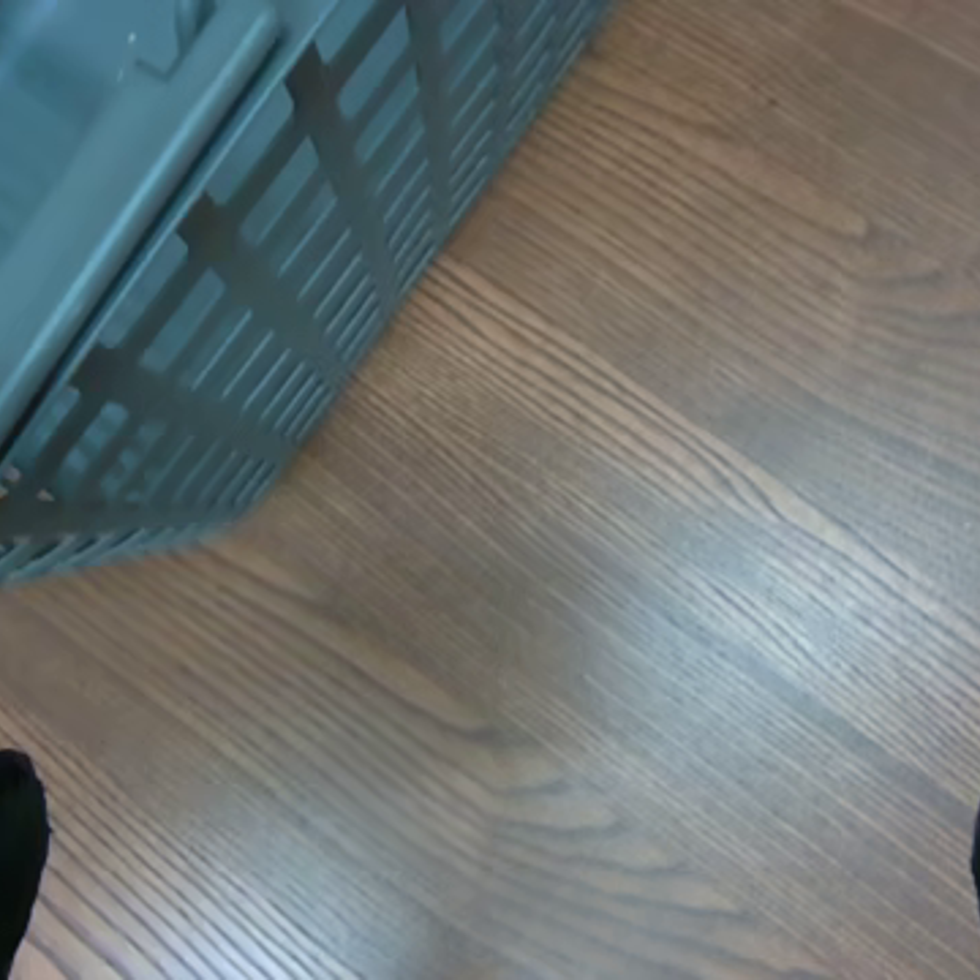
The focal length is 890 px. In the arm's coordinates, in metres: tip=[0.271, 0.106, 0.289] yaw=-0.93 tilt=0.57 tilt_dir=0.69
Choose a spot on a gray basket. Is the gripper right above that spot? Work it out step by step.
Gray basket: at (36, 232)
Spot straight below the gripper: (513, 649)
Error right in the picture ≈ -0.074 m
Error up in the picture ≈ 0.079 m
Picture right, in the arm's axes = (cos(yaw), sin(yaw)) = (cos(-0.93), sin(-0.93)) = (0.598, -0.802)
Picture up, in the arm's axes = (-sin(yaw), cos(yaw)) = (0.802, 0.598)
Move = error right × picture right + error up × picture up = -0.074 × (0.598, -0.802) + 0.079 × (0.802, 0.598) = (0.019, 0.107) m
Target = tip + move = (0.271, 0.106) + (0.019, 0.107) = (0.290, 0.213) m
Distance to move = √(0.019² + 0.107²) = 0.109 m
Lined up (within 0.02 m)? 0.109 ≥ 0.02, so no
